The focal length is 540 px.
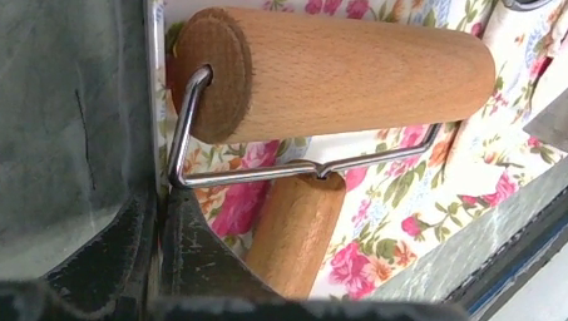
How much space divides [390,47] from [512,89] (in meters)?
0.149

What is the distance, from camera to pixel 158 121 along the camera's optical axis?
0.132 metres

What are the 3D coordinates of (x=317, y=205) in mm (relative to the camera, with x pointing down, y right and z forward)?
(13, 9, 166)

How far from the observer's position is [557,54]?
28.4cm

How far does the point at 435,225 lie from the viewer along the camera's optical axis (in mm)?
286

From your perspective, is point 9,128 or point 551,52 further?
point 551,52

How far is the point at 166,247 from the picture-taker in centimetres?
9.4

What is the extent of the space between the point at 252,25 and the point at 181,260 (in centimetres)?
5.1

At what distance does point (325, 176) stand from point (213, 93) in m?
0.067

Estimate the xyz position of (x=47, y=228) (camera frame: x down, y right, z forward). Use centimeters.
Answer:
(1.8, -6.0, 13.2)

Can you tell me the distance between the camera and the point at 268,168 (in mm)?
159

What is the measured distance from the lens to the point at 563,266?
670mm

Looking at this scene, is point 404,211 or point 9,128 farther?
point 404,211

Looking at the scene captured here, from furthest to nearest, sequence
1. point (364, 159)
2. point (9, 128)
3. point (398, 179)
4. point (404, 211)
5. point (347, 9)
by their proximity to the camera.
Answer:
point (404, 211)
point (398, 179)
point (364, 159)
point (347, 9)
point (9, 128)

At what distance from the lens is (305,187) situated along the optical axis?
0.165 metres

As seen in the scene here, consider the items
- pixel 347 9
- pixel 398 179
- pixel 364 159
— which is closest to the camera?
pixel 347 9

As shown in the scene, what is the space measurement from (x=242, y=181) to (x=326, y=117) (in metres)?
0.035

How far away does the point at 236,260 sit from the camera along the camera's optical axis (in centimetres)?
9.0

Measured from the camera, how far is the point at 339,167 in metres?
0.184

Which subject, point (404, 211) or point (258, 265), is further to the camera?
point (404, 211)

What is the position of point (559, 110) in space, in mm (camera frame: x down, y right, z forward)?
(-25, 131, 285)

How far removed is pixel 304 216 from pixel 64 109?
0.258 ft
